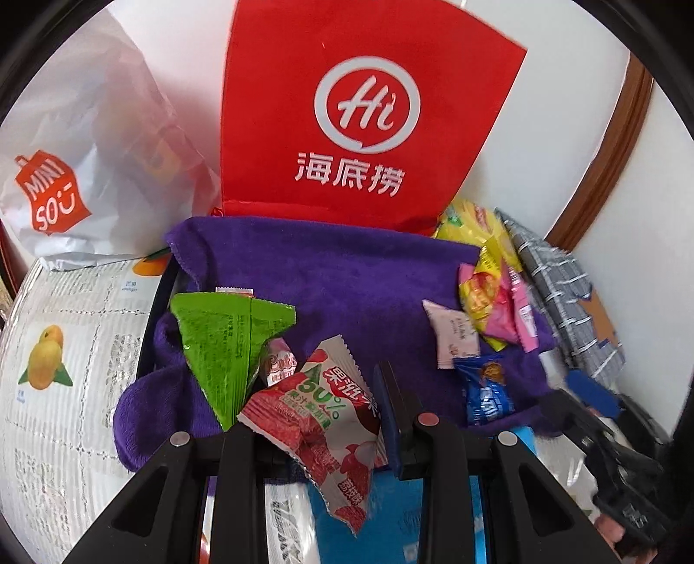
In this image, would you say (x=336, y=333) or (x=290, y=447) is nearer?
(x=290, y=447)

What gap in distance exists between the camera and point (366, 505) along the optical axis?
3.23 inches

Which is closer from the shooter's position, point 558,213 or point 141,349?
point 141,349

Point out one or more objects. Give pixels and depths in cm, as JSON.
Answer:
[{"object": "red-and-white lychee sachet", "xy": [323, 417], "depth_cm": 8.2}]

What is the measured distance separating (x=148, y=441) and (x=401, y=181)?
10.68 inches

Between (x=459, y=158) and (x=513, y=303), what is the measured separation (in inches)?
5.51

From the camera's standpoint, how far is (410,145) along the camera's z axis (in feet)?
0.630

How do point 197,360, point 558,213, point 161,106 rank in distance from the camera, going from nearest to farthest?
1. point 197,360
2. point 161,106
3. point 558,213

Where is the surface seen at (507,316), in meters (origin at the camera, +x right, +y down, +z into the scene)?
(0.142, 0.013, 0.197)

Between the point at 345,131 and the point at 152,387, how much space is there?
0.225 metres

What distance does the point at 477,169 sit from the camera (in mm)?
349

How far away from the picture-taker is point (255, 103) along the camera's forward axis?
0.149 m

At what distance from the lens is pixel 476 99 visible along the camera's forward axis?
15.4 cm

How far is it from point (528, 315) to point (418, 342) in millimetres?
105

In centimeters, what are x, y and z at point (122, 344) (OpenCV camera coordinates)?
(-17.4, 3.4, 15.6)

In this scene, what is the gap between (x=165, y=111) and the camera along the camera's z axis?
0.151 m

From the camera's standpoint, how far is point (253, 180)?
205 millimetres

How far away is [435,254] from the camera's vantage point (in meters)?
0.282
